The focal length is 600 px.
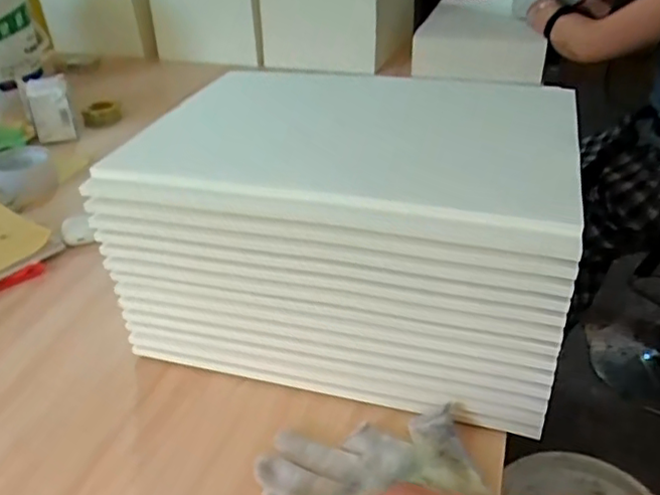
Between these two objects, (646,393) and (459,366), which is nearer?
(459,366)

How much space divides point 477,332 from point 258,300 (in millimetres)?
175

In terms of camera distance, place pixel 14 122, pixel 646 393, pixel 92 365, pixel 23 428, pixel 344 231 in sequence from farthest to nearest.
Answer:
pixel 646 393
pixel 14 122
pixel 92 365
pixel 23 428
pixel 344 231

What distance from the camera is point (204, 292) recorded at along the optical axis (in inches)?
19.79

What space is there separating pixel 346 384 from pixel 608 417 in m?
1.288

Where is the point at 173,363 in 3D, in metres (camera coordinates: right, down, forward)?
(-0.146, 0.108, 0.562)

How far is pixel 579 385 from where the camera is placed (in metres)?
1.598

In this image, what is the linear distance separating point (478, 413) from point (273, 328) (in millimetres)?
180

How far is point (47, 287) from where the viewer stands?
2.203 ft

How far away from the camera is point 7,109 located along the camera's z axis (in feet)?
3.690

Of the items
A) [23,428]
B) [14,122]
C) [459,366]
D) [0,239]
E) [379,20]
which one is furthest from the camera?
[379,20]

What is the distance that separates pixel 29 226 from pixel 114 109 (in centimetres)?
42.5

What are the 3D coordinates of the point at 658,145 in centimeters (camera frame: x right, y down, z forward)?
(68.5, -21.3, 125.8)

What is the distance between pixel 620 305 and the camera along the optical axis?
1662 mm

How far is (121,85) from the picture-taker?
134.8 cm

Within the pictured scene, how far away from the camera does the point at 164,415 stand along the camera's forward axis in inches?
20.37

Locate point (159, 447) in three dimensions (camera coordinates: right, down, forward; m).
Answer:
(-0.140, 0.163, 0.494)

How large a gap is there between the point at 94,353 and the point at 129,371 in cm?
4.8

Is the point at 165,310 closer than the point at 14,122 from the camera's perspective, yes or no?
Yes

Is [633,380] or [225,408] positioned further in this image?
[633,380]

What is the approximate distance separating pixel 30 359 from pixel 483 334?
427mm

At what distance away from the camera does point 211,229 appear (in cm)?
46.1

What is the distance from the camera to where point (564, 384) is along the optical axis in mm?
1600
